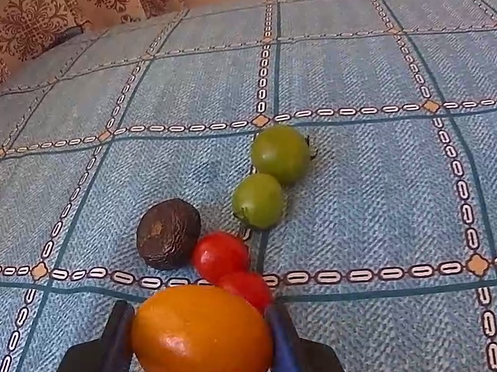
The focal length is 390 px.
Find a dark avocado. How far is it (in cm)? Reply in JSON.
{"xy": [170, 226], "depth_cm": 20.1}
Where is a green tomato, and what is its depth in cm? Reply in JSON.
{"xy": [258, 200], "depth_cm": 20.2}
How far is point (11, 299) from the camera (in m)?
0.228
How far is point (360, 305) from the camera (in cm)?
17.0
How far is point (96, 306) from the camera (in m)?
0.204
